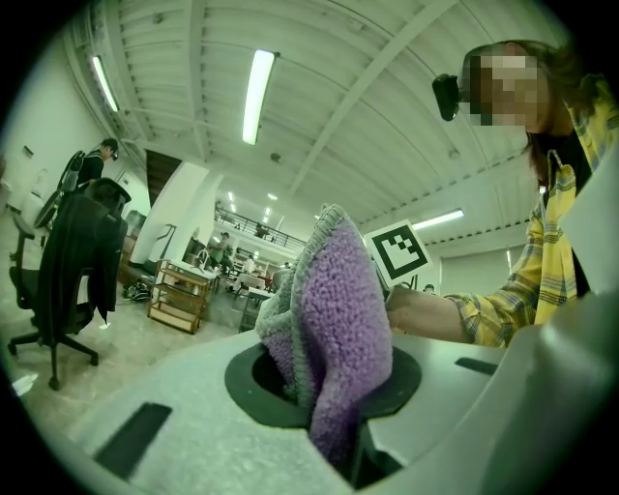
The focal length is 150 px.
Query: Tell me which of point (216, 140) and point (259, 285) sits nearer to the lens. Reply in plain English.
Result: Should be point (216, 140).
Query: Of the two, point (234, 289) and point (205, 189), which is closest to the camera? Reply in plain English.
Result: Closer: point (205, 189)
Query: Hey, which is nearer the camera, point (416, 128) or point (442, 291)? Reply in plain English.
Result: Point (416, 128), it seems.
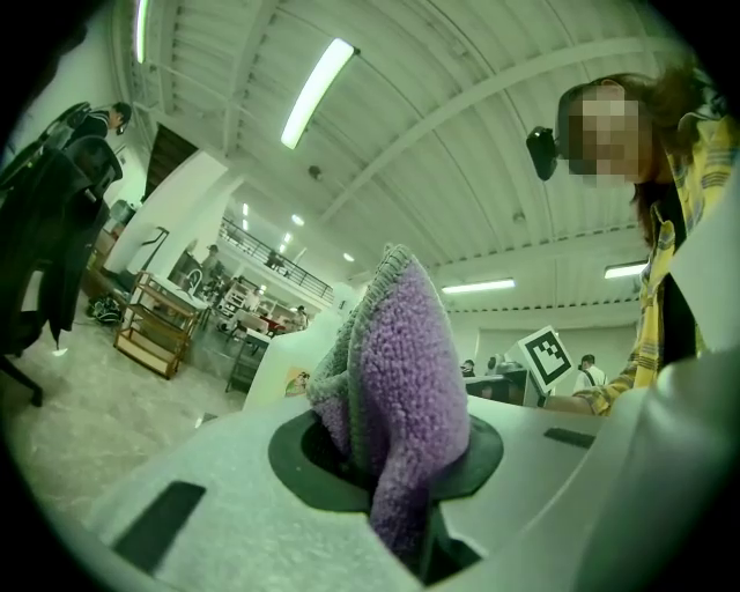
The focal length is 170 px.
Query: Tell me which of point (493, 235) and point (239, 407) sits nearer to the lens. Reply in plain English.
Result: Should be point (239, 407).
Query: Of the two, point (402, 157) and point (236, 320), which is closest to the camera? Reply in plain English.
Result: Closer: point (402, 157)
